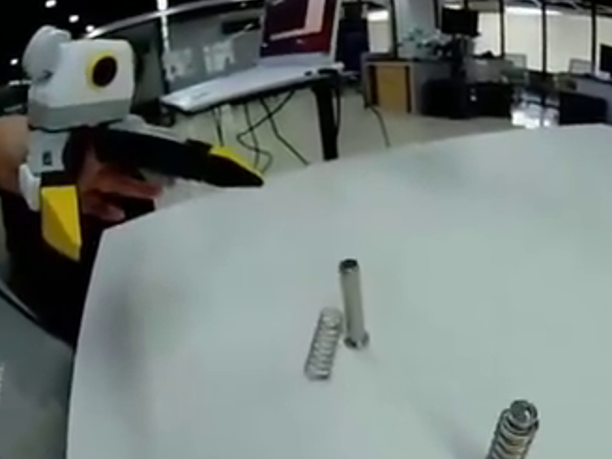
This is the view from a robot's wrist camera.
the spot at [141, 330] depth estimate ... 294 mm
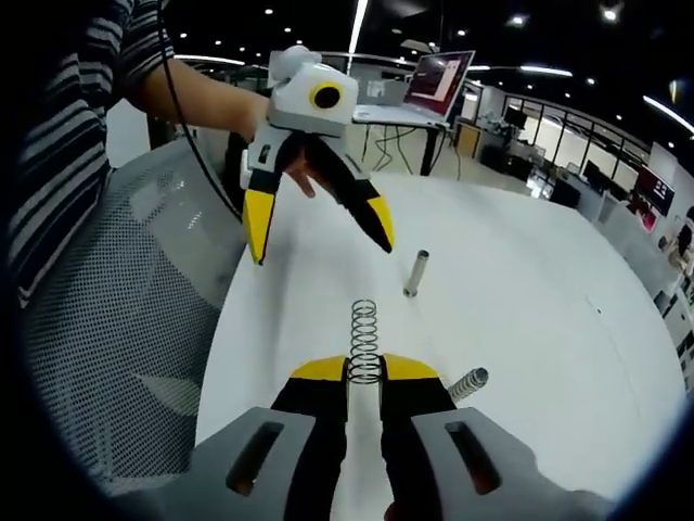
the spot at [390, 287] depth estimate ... 258 mm
